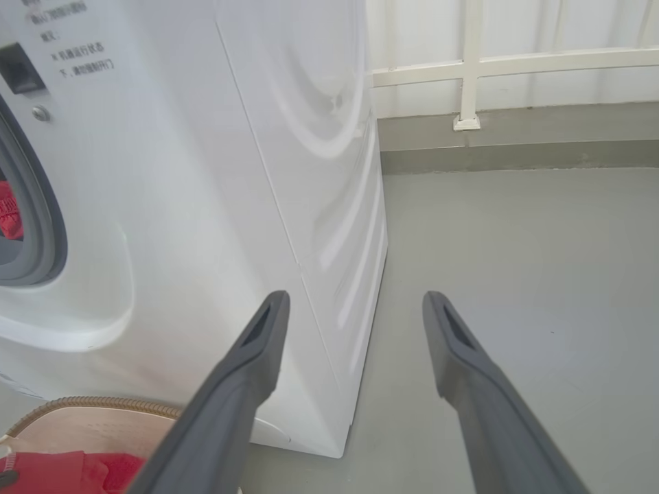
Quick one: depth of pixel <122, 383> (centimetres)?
35.8 centimetres.
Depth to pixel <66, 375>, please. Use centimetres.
39.3 centimetres.
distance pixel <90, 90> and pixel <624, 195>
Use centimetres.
94.1 centimetres.
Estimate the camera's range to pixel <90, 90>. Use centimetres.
14.0 centimetres.
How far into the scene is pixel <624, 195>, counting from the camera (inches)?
27.3 inches.
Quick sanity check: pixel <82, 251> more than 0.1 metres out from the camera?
Yes.
